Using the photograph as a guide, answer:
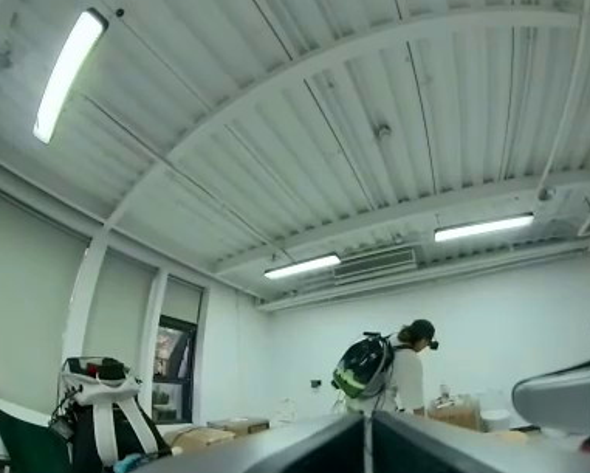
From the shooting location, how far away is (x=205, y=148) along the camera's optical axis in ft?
7.015

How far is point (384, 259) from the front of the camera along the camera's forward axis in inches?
122.13

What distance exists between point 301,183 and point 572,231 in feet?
12.754

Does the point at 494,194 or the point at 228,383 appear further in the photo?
the point at 228,383

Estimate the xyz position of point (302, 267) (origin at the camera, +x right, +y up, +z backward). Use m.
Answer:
(0.091, -0.393, -3.045)

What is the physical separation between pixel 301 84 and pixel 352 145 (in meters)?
0.639

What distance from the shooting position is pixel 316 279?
3.922 metres

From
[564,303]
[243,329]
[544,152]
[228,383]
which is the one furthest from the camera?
[243,329]

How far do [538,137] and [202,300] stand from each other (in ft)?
15.479

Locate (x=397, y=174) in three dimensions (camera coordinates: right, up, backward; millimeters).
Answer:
(936, 634, -2126)

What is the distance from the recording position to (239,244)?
11.043ft

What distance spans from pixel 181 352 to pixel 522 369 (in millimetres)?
4904

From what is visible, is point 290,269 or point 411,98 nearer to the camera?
point 411,98

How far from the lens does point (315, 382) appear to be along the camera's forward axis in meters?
3.373

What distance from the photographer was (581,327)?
1.421 meters

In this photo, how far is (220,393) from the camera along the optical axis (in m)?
3.139

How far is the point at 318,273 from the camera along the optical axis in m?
3.811

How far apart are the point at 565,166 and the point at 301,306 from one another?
14.375 feet

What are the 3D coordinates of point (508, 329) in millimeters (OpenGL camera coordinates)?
(2822, -1136, -2074)

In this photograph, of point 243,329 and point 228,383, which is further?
point 243,329

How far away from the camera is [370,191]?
235.9 cm

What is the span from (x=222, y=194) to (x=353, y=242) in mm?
1710

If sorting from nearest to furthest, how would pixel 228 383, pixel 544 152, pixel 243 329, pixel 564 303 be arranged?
pixel 544 152 < pixel 564 303 < pixel 228 383 < pixel 243 329
